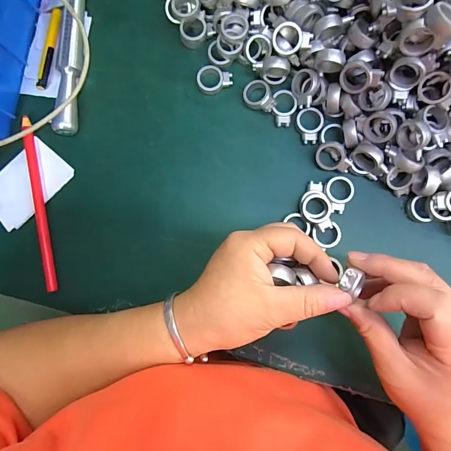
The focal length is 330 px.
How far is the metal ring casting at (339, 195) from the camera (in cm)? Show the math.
Edges: (340, 175), (340, 214)
True span across the view ≈ 3.6 cm
Apparent span = 214 - 175 = 39 px
Depth = focal length * true span / apparent span = 330 * 3.6 / 39 = 30.5 cm
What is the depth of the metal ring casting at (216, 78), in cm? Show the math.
Edges: (195, 80), (233, 80)
True span across the view ≈ 3.6 cm
Apparent span = 233 - 195 = 38 px
Depth = focal length * true span / apparent span = 330 * 3.6 / 38 = 31.3 cm
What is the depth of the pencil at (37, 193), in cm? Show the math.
Edges: (25, 116), (52, 292)
True span across the view ≈ 17.0 cm
Apparent span = sqrt((52 - 25)^2 + (292 - 116)^2) = 178 px
Depth = focal length * true span / apparent span = 330 * 17.0 / 178 = 31.5 cm
